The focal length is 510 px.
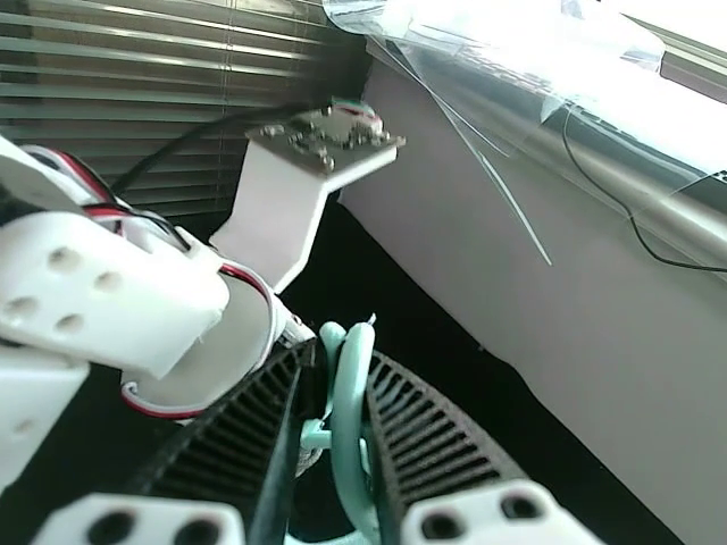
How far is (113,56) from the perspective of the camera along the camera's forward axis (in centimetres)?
61.6

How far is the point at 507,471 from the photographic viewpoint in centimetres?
8.6

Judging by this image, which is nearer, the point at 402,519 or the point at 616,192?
the point at 402,519

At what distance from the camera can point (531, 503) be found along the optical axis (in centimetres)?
7.7

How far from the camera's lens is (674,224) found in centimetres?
44.2

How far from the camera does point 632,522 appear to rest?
51.9cm

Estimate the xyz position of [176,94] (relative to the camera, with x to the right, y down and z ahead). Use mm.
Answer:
(-266, -235, 678)

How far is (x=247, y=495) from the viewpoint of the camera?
84 mm

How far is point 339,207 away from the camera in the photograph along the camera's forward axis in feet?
2.961

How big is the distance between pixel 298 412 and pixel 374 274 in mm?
651

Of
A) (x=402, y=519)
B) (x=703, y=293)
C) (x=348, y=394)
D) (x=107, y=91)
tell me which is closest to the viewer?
(x=402, y=519)

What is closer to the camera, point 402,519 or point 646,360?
point 402,519

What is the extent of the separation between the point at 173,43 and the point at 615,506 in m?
0.732

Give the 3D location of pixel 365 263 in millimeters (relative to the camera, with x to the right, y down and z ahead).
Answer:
(-20, -14, 779)

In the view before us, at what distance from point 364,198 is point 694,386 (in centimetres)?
53.9

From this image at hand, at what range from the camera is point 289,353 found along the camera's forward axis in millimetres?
125

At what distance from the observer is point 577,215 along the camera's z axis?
1.750 feet

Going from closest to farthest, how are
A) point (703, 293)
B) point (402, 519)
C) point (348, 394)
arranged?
point (402, 519) < point (348, 394) < point (703, 293)

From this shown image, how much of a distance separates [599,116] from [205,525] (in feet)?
1.702

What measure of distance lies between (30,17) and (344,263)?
469 mm

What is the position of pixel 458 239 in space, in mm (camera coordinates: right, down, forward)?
(108, -46, 690)

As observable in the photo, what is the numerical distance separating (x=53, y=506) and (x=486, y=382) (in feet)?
1.495

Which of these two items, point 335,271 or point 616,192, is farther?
point 335,271
